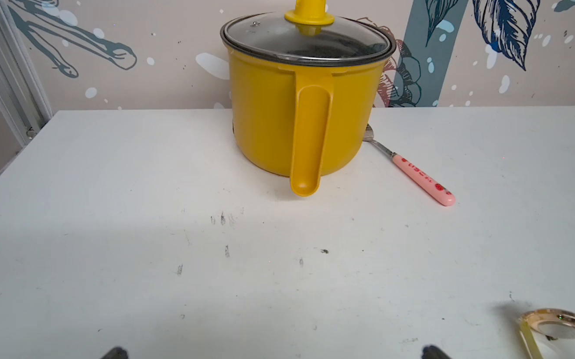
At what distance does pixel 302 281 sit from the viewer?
23.0 cm

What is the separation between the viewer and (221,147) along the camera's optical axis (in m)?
0.362

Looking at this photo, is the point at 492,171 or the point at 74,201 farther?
the point at 492,171

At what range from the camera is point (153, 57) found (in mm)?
414

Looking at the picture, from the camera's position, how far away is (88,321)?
0.192m

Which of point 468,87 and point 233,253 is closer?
point 233,253

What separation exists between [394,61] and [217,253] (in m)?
0.399

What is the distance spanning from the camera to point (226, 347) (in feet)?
0.617

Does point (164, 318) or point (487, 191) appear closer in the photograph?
point (164, 318)

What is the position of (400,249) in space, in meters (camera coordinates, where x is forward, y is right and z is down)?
(0.263, 0.099, 0.058)

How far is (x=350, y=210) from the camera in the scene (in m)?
0.295

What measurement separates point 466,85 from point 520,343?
42.5cm

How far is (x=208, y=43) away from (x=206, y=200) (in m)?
0.238

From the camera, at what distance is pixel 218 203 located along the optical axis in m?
0.289

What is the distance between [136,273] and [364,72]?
244mm

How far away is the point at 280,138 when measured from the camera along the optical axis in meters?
0.287

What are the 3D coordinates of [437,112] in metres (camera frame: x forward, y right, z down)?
(0.477, 0.233, -0.097)

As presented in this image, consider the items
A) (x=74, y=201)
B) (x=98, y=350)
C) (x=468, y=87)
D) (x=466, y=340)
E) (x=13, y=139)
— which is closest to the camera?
(x=98, y=350)

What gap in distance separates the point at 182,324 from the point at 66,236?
13.6 centimetres

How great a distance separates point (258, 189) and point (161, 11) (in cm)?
26.6

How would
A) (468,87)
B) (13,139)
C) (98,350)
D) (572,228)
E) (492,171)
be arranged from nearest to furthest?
1. (98,350)
2. (572,228)
3. (492,171)
4. (13,139)
5. (468,87)

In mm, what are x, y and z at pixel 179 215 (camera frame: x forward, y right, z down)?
(273, -103, 32)

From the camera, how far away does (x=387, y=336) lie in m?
0.203
